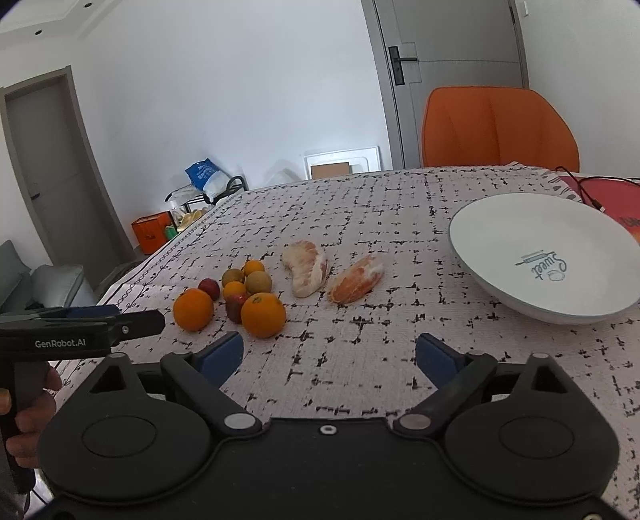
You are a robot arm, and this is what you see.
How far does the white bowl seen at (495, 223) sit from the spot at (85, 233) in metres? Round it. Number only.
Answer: 2.9
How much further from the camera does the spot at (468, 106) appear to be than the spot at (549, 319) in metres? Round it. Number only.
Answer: 0.5
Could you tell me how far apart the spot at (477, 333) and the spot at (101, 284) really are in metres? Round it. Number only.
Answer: 3.0
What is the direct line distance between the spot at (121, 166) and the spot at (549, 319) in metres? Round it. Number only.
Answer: 3.0
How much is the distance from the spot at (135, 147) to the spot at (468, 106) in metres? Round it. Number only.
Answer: 2.5
